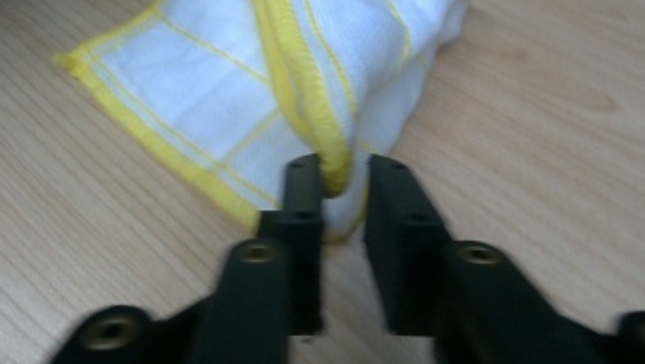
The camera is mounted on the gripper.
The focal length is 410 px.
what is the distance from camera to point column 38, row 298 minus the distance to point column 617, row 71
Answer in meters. -0.069
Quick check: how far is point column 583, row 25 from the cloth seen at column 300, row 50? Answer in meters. 0.172
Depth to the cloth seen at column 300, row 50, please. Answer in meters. 0.109
